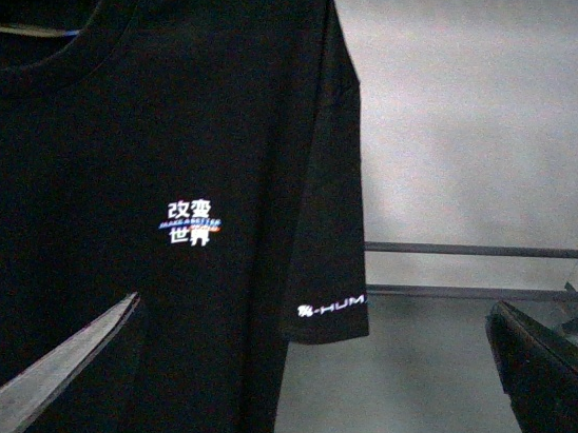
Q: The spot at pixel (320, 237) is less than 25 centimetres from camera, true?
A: No
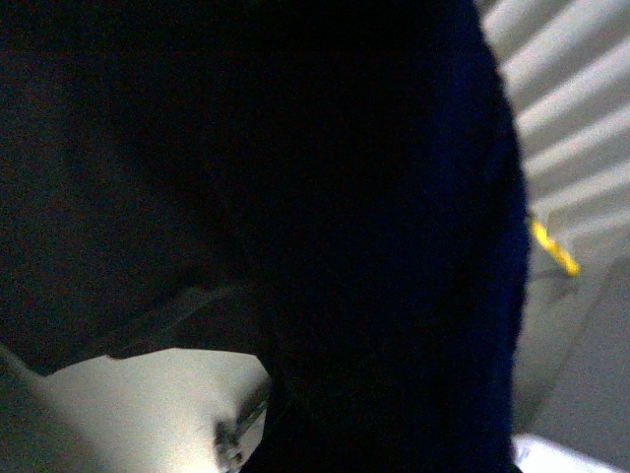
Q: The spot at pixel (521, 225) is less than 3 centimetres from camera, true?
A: No
